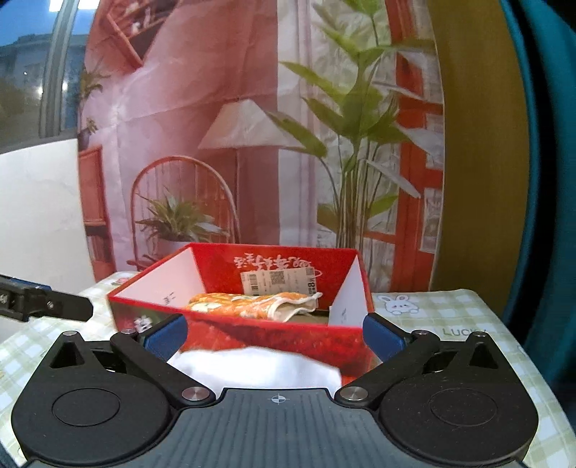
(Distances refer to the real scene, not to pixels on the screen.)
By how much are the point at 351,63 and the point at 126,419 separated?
0.695 meters

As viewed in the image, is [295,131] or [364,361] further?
[295,131]

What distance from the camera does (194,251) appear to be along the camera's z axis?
501 mm

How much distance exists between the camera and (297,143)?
0.605 m

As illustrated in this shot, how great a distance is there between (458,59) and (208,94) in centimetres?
66.4

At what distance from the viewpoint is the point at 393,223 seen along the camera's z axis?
588mm

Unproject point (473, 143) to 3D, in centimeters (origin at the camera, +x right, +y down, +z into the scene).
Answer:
(46.7, -25.4, 46.7)

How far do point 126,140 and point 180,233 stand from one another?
0.386m

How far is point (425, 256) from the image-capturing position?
582mm

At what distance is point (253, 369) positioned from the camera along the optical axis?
0.189m

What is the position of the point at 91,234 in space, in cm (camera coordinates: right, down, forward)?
(-77.7, -7.2, 94.7)

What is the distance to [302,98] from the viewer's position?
56.5cm

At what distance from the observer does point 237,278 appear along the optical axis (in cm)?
49.4

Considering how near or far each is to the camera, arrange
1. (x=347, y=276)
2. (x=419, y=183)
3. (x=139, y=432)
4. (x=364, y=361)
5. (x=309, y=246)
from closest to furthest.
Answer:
(x=139, y=432) < (x=364, y=361) < (x=347, y=276) < (x=419, y=183) < (x=309, y=246)

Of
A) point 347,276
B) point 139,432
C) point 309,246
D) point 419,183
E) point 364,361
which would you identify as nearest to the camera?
point 139,432

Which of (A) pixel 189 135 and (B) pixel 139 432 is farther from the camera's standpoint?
(A) pixel 189 135

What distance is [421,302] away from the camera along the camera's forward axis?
514 mm

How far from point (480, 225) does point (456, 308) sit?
0.227 meters

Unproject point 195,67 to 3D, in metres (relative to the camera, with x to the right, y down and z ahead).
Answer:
(-0.226, -0.527, 0.612)

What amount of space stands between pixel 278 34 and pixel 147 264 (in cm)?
83.6

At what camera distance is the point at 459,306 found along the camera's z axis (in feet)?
1.538

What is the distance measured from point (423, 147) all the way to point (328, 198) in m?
0.261

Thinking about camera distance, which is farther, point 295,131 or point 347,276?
point 295,131
